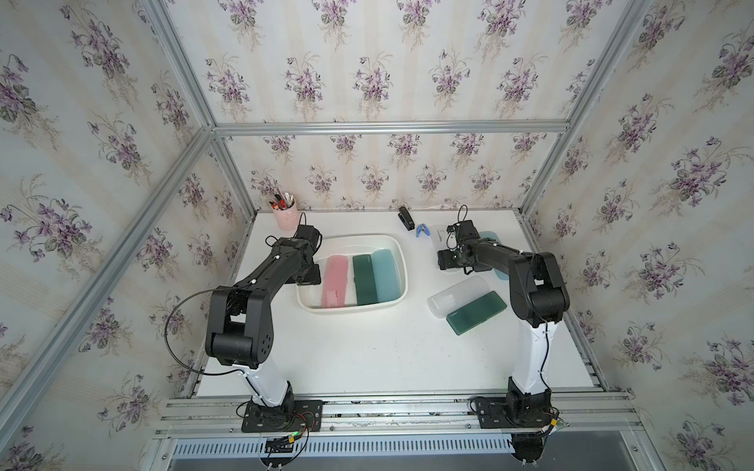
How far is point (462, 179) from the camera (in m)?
1.17
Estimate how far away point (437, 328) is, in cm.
90.3
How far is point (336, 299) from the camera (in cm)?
94.4
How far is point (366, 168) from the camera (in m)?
1.12
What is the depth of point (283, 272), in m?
0.59
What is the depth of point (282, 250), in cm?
63.6
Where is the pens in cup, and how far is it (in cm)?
(279, 203), 108.3 cm
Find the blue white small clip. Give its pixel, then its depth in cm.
(422, 227), 115.6 cm
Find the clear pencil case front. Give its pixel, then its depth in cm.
(441, 303), 94.2 cm
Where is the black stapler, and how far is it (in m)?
(403, 214), 1.170 m
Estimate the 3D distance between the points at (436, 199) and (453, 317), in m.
0.53
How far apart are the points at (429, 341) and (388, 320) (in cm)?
14.0
